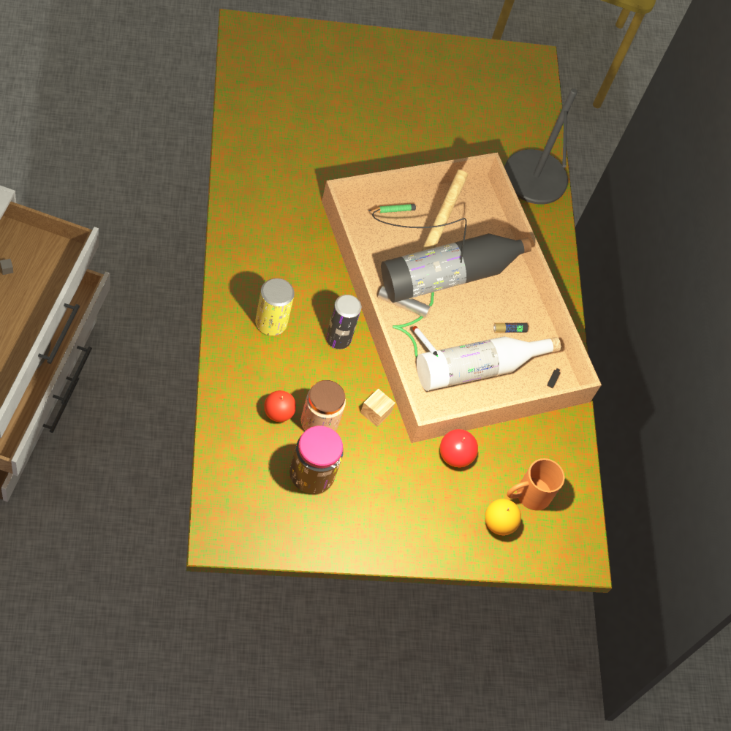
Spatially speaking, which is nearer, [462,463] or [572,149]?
[462,463]

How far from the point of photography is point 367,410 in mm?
2720

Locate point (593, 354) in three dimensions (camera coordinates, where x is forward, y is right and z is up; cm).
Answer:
(375.6, 62.2, 3.1)

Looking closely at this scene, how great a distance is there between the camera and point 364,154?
307.0 centimetres

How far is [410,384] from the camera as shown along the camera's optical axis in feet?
9.169

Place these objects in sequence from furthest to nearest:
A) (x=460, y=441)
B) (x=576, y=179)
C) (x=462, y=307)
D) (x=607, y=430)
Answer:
(x=576, y=179) > (x=607, y=430) > (x=462, y=307) > (x=460, y=441)

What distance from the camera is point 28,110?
13.361ft

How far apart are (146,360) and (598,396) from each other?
4.011ft

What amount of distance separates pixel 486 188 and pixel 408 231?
0.742ft

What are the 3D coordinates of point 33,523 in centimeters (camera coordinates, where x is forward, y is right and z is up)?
(345.0, -83.2, -39.5)

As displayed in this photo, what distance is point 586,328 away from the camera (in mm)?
3831

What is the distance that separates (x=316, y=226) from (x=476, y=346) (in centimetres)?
45.2

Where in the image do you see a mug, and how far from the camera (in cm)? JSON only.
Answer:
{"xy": [539, 485], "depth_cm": 272.9}

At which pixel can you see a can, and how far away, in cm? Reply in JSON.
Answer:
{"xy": [274, 306], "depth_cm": 269.9}

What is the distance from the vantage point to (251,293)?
2.841 m

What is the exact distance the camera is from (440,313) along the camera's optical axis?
289.2cm

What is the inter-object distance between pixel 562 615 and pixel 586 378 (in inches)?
38.15

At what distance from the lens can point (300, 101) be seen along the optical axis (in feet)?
10.215

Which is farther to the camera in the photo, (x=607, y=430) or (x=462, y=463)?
(x=607, y=430)
